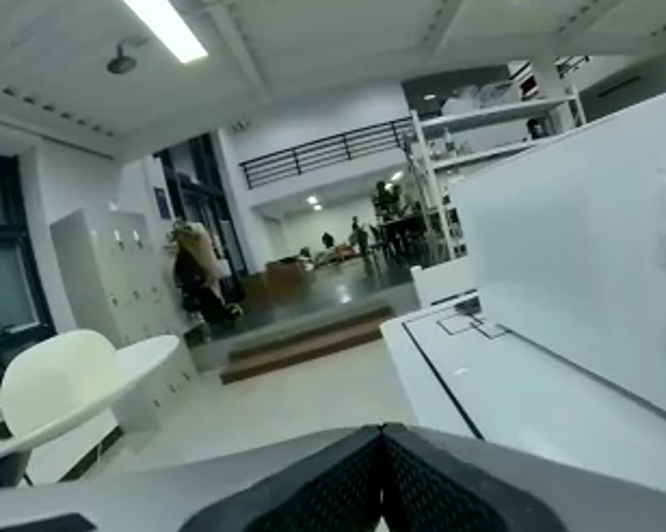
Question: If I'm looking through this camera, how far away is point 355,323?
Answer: 3.290 meters

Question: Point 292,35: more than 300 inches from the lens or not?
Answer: no

